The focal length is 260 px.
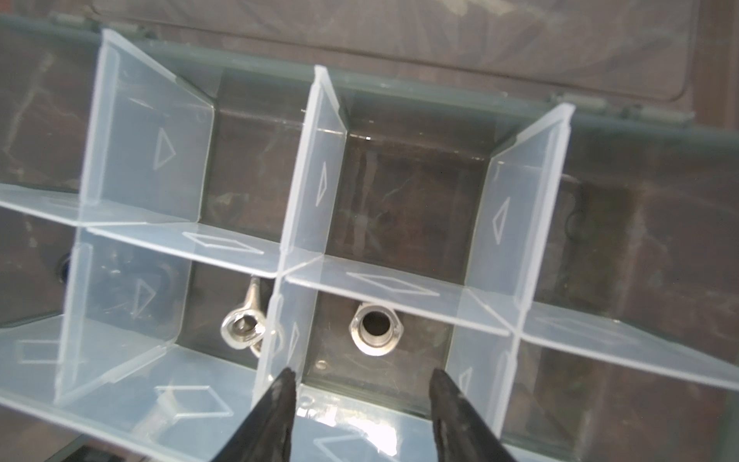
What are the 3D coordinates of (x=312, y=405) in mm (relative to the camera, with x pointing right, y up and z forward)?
(-27, -77, 121)

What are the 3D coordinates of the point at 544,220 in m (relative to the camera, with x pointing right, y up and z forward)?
(0.050, 0.003, 0.077)

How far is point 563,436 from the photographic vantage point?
132 millimetres

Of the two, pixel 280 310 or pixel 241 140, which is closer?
pixel 280 310

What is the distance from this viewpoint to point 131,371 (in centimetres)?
11.2

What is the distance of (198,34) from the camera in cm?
14.1

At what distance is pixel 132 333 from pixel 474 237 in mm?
162

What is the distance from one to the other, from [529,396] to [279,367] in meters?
0.122

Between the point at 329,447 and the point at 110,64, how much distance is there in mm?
151

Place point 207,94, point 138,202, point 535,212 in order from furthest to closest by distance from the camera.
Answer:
1. point 207,94
2. point 138,202
3. point 535,212

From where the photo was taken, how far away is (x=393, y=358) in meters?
0.136

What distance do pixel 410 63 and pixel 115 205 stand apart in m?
0.141

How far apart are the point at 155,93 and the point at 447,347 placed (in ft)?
0.551

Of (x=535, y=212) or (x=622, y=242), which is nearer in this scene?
(x=535, y=212)

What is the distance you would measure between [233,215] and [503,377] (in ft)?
0.456

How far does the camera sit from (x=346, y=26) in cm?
13.6

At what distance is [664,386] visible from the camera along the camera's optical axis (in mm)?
129

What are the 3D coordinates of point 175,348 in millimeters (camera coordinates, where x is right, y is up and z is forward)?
(-105, -59, 137)

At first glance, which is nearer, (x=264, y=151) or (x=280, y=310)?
(x=280, y=310)

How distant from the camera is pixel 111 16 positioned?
0.477 feet

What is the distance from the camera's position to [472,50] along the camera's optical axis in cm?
13.2

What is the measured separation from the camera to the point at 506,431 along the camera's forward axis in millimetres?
134

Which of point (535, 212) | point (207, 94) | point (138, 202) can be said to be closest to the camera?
point (535, 212)
